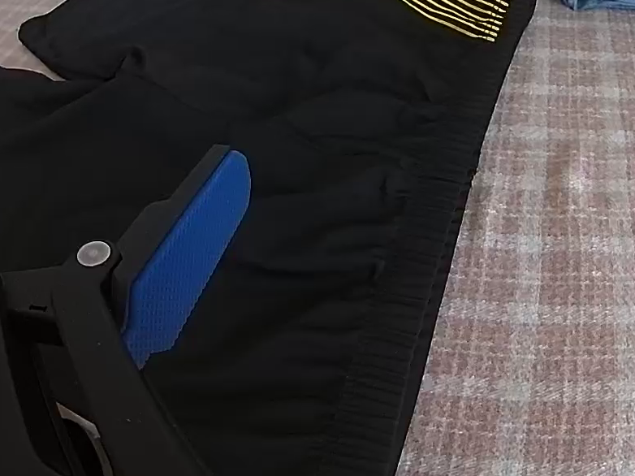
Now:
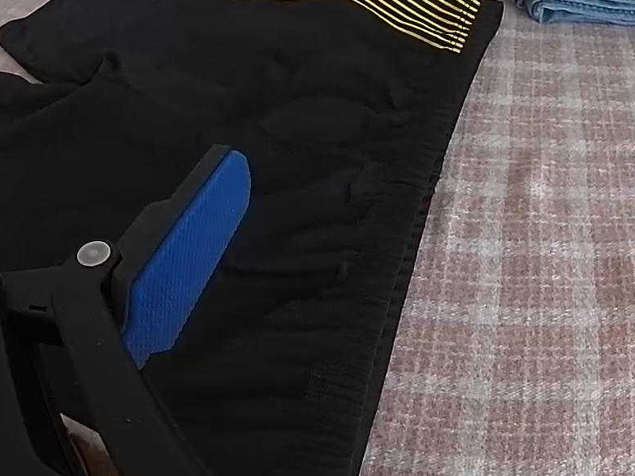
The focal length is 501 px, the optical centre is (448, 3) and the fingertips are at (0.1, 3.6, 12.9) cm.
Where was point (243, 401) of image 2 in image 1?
[272, 405]
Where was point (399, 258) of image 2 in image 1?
[437, 256]
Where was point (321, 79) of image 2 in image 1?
[351, 71]
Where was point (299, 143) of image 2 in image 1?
[328, 138]
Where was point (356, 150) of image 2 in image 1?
[387, 146]
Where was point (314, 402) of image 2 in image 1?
[346, 404]
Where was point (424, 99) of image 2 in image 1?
[454, 91]
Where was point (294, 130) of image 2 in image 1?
[323, 124]
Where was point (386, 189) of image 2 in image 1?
[417, 186]
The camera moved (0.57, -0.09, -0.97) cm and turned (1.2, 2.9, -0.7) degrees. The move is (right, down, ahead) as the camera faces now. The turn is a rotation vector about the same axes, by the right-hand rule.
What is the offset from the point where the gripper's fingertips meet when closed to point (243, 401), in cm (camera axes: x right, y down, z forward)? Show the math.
In image 1: (272, 405)
Lens distortion: too large to triangulate
Estimated depth ≈ 15.1 cm
Right of the camera ≈ -8.9 cm
Down from the camera ≈ 17.2 cm
From the fingertips = (right, down, depth) - fingertips = (-8.9, 17.2, 15.1) - (0.1, 3.6, 12.9) = (-9.0, 13.6, 2.2) cm
Would closing now pinch that exact spot? no
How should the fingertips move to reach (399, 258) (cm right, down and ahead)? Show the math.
In image 1: (437, 256)
Lens distortion: too large to triangulate
Estimated depth ≈ 22.4 cm
Right of the camera ≈ -2.4 cm
Down from the camera ≈ 12.6 cm
From the fingertips = (right, down, depth) - fingertips = (-2.4, 12.6, 22.4) - (0.1, 3.6, 12.9) = (-2.5, 9.0, 9.5) cm
Would closing now pinch that exact spot? no
